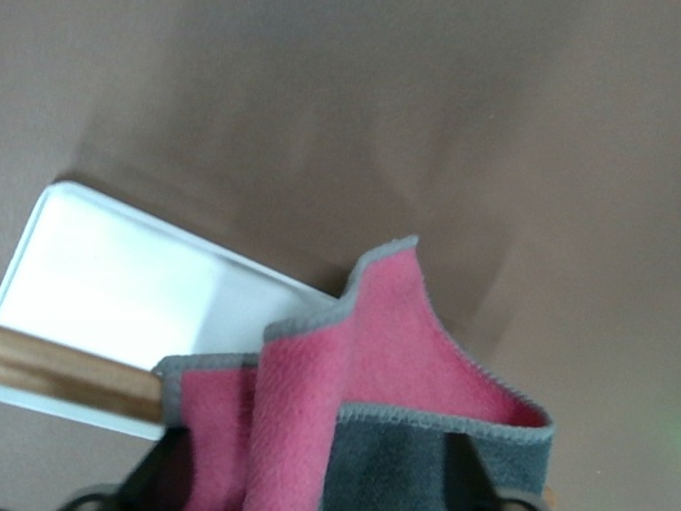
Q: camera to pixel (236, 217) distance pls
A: about 23.7 cm
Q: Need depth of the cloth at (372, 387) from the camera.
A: about 18.6 cm
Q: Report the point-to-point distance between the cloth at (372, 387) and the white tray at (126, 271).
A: about 12.1 cm
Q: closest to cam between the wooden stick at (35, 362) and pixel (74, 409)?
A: the wooden stick at (35, 362)
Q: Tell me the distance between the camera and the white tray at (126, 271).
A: about 22.4 cm
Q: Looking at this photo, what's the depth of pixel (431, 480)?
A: about 16.9 cm
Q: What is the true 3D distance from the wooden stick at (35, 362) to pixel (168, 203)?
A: about 10.8 cm
